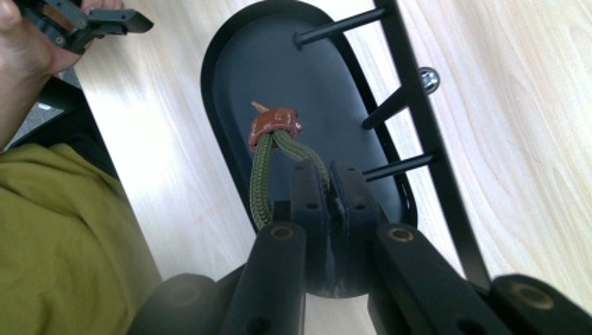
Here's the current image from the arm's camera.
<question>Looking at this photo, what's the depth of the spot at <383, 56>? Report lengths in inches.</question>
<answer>approximately 12.0 in</answer>
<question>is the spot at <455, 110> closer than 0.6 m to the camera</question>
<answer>yes</answer>
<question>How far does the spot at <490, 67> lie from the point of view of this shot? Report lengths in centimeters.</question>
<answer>approximately 29.6 cm</answer>
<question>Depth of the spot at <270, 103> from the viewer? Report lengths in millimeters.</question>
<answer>approximately 317 mm</answer>
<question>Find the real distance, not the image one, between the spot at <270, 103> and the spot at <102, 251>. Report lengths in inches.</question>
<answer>approximately 11.1 in</answer>
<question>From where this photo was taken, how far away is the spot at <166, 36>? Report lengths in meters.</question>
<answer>approximately 0.324 m</answer>
